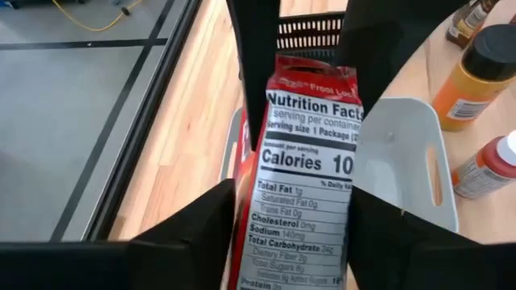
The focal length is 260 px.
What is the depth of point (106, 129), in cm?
159.5
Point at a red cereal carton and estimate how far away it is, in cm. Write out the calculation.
Location: (306, 161)
Opposite edges: (254, 172), (352, 185)
Size in pixels = sqrt((352 - 254)^2 + (185 - 172)^2) = 99 px
True size: about 3.0 cm
Distance from the camera = focal length * true size / size in pixels = 260 * 3.0 / 99 = 7.9 cm
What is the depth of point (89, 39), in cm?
204.4
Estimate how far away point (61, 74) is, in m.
1.921
